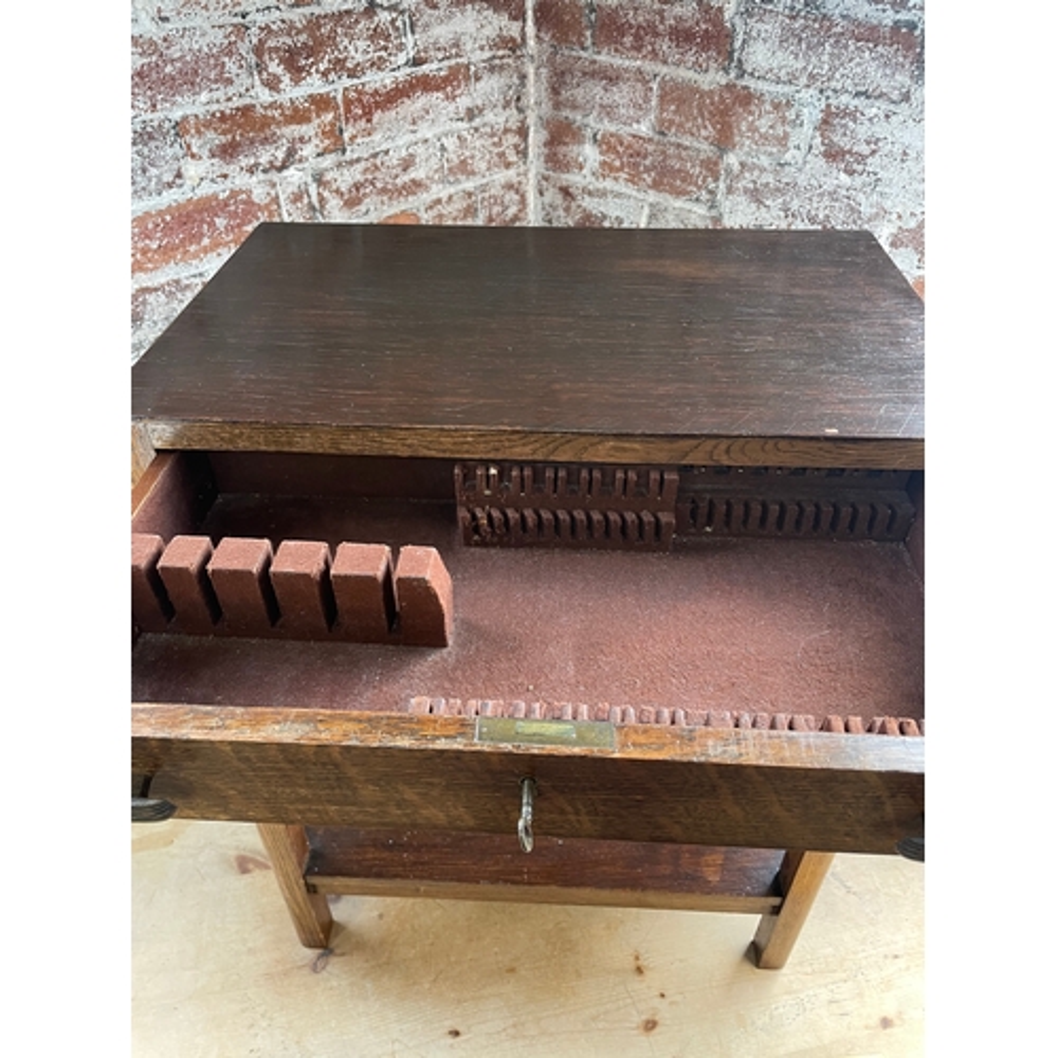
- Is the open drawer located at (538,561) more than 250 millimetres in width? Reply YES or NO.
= YES
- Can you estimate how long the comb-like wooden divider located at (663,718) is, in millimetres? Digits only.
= 308
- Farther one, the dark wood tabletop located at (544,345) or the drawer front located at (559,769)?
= dark wood tabletop
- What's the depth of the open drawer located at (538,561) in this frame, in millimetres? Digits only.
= 926
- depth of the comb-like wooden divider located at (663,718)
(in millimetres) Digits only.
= 805
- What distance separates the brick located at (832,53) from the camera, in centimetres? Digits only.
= 119.3
